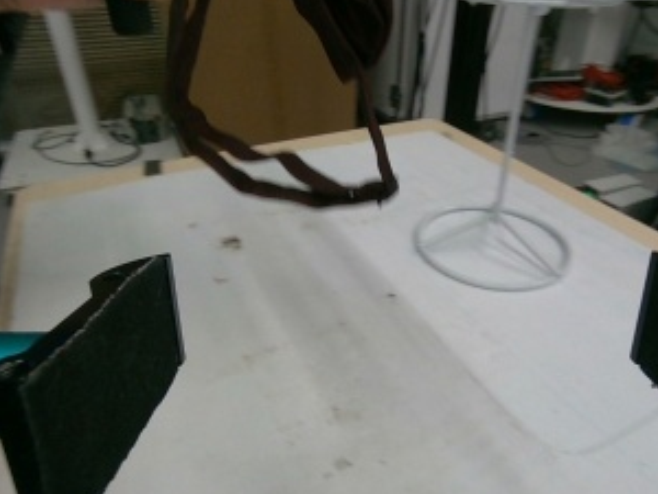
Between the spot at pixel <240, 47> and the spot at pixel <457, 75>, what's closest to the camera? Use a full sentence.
From the camera's viewpoint, the closer of the spot at pixel <240, 47> and the spot at pixel <457, 75> is the spot at pixel <457, 75>.

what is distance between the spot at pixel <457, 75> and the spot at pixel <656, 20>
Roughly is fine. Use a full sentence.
distance from the spot at pixel <457, 75> to the spot at pixel <656, 20> is roughly 2.3 m

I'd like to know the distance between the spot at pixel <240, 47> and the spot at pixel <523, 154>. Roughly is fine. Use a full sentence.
distance from the spot at pixel <240, 47> to the spot at pixel <523, 154> is roughly 1.5 m

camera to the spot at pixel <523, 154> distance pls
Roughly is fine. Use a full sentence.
The spot at pixel <523, 154> is at a depth of 2.3 m.

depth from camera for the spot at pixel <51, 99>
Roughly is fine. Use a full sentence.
The distance between the lens and the spot at pixel <51, 99> is 2.5 m.

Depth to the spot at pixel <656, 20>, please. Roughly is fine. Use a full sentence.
From where the picture was taken, the spot at pixel <656, 20> is about 2.8 m away.

